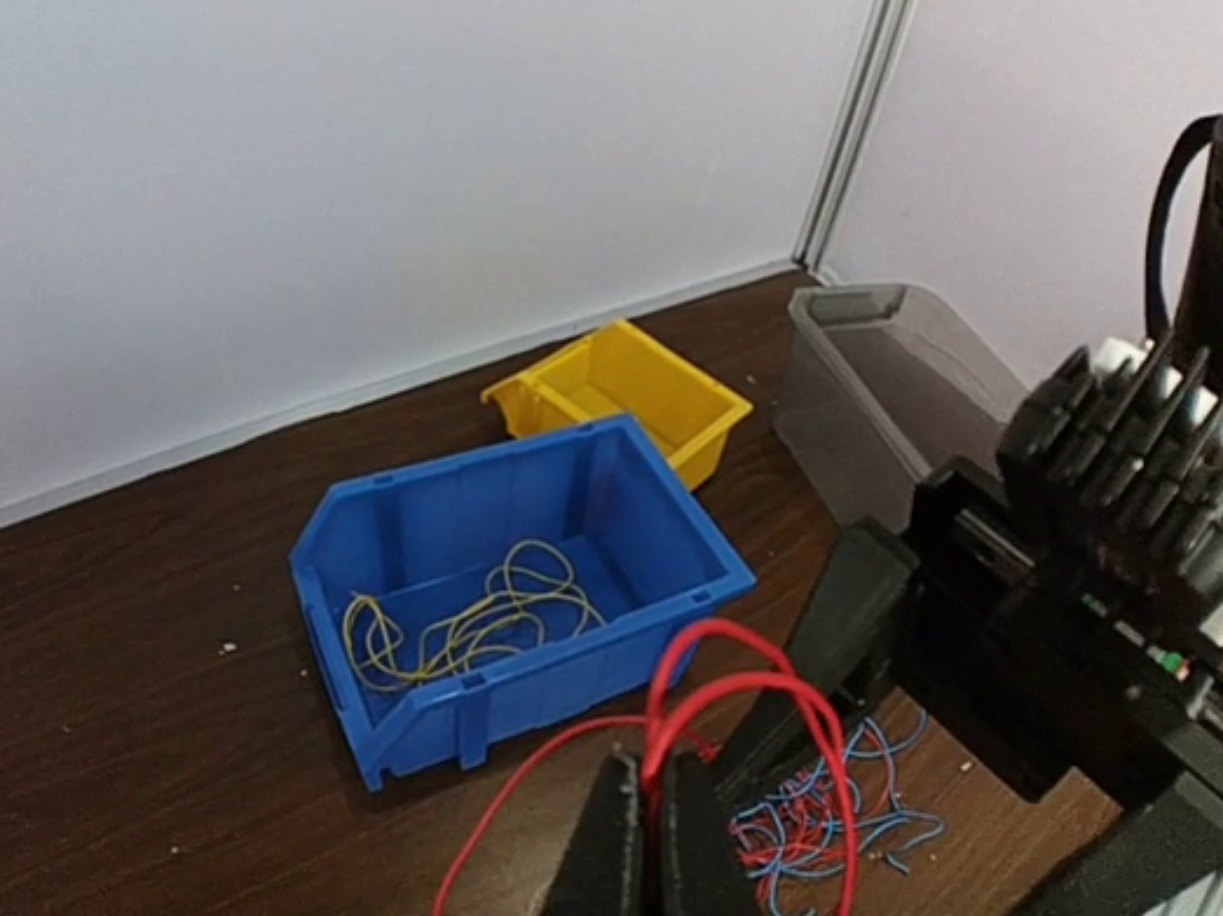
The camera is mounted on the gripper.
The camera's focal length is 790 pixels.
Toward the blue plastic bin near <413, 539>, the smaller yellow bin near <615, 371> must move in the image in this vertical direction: down.
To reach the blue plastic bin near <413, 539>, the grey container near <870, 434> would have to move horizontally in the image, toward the left.
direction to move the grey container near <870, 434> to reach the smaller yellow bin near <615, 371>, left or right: left
